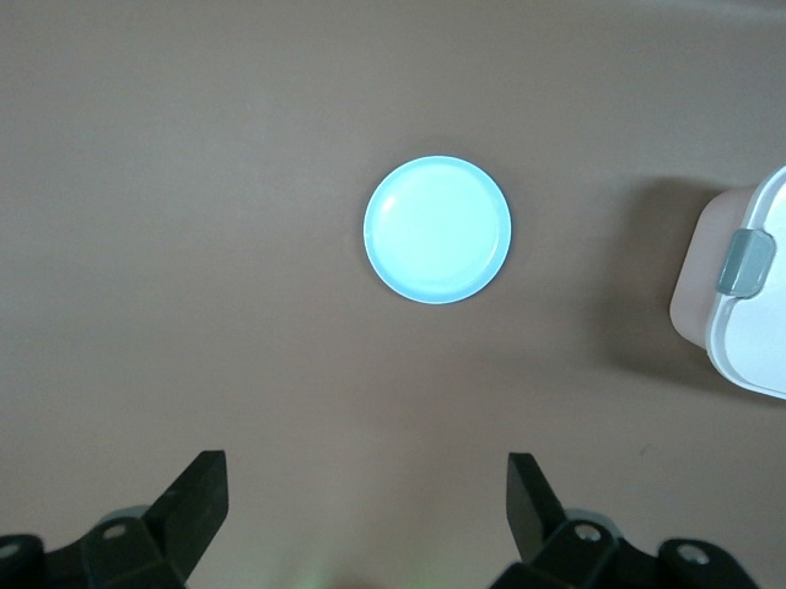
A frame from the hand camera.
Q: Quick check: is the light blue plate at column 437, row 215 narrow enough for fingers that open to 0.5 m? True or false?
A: True.
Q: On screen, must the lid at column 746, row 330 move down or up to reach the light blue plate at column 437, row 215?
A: Up.
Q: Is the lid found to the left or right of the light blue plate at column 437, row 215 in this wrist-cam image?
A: Right.
